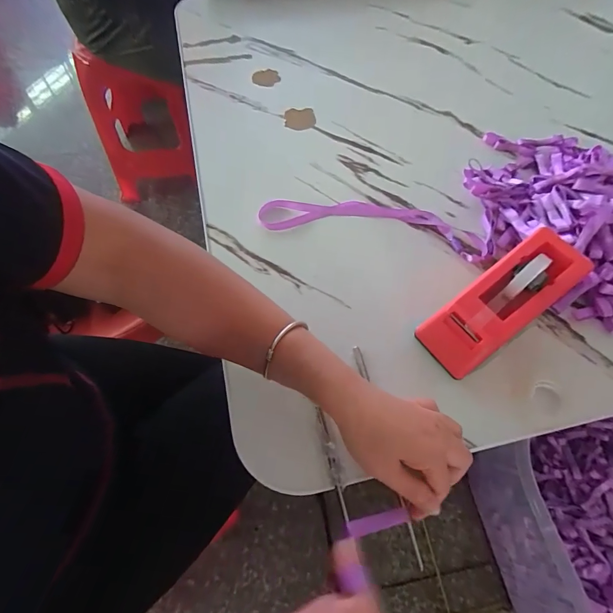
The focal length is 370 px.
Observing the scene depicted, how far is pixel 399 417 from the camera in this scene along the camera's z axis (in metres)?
0.277

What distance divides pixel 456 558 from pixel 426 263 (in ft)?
2.860

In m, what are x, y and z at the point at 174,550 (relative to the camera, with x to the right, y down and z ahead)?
(-0.148, 0.275, 0.416)

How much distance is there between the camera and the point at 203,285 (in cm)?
28.8

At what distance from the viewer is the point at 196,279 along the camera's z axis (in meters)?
0.288

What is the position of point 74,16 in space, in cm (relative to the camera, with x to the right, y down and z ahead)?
(-55.0, -68.7, 87.3)

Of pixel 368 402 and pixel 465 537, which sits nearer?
pixel 368 402

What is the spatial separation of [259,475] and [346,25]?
0.712 m

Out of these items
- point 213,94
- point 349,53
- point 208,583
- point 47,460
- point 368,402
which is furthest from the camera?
point 208,583

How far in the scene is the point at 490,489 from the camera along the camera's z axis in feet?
1.978

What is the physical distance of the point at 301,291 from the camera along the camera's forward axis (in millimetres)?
396

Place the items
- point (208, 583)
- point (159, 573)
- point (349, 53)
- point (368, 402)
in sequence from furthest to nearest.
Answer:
1. point (208, 583)
2. point (349, 53)
3. point (159, 573)
4. point (368, 402)

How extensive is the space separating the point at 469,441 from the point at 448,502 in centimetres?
78.6

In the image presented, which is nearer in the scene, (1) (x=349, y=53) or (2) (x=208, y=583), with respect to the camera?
(1) (x=349, y=53)

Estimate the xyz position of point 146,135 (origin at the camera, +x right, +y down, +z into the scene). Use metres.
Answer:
(-0.661, -0.703, 1.521)

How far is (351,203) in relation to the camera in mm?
438

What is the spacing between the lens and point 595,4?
2.137 feet

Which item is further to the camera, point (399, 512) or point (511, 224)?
point (511, 224)

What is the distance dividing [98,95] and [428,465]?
1304 millimetres

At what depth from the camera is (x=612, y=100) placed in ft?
1.823

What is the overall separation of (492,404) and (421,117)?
0.399 m

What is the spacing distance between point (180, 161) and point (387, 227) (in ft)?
3.248

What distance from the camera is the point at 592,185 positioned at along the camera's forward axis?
0.405m
